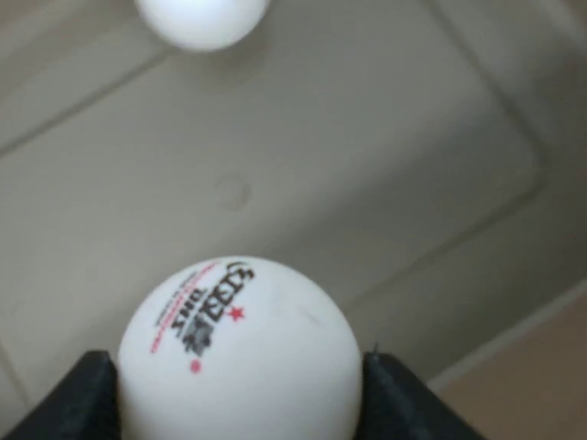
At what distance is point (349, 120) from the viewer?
220mm

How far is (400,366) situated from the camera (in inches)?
4.44

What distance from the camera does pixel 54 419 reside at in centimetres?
8.9

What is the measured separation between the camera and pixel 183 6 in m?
0.181

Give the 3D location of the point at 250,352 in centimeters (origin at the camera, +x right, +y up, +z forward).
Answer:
(-0.6, -1.9, 9.7)

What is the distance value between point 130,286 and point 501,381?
0.108 m

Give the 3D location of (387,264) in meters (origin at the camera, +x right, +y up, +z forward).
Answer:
(0.028, -0.013, 0.213)

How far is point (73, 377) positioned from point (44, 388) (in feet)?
0.361

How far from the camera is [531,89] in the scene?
0.225 m

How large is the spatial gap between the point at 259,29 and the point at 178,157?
0.049 m

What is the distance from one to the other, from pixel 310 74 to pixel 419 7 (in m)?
0.041

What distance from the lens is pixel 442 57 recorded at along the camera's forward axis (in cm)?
22.5

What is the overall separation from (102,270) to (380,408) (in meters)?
0.126

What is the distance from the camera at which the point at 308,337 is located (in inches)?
3.91

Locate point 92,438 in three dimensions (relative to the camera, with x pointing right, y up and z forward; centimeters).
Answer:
(-2.8, -3.1, 9.5)

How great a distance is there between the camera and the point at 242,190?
0.214m

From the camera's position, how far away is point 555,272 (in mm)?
215

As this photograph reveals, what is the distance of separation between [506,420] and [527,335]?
0.039 m
